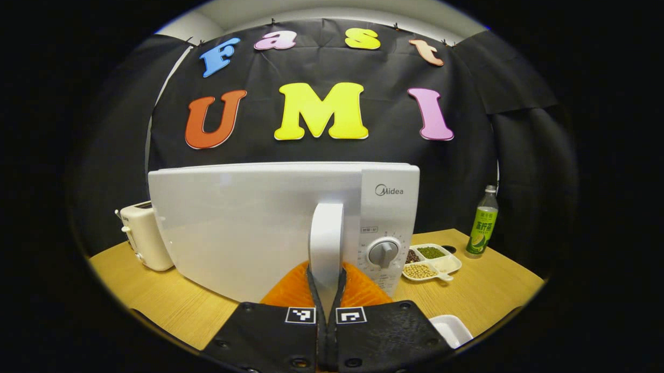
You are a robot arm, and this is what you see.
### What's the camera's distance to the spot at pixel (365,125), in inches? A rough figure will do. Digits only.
23

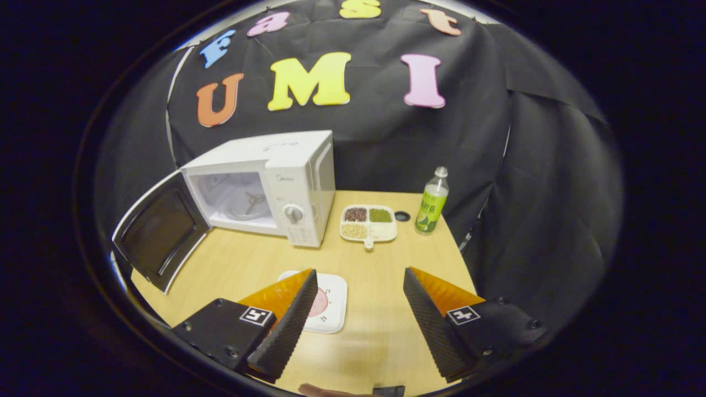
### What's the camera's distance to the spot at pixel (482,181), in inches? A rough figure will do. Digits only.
27

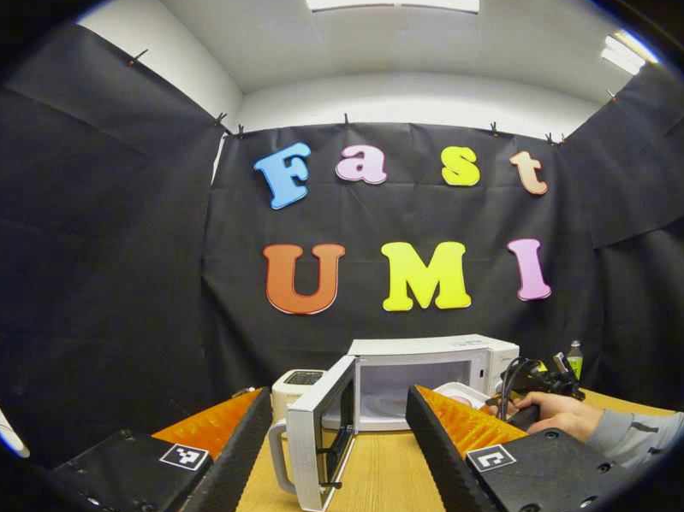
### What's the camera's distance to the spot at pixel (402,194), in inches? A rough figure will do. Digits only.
42

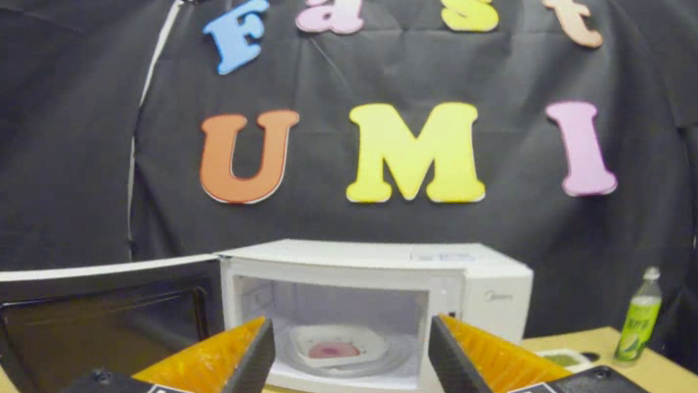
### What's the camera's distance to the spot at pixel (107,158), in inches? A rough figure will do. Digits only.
31

